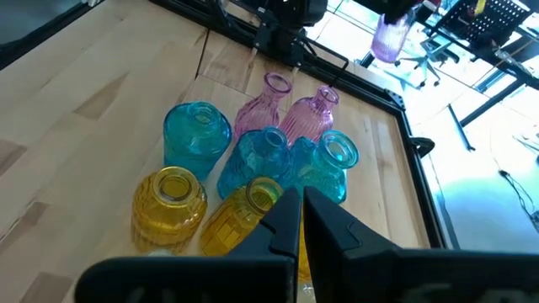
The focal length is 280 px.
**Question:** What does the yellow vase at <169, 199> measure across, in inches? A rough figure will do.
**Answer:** 2 in.

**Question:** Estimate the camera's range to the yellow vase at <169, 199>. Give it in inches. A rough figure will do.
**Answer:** 8 in.

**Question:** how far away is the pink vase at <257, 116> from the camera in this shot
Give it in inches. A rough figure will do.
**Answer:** 14 in.

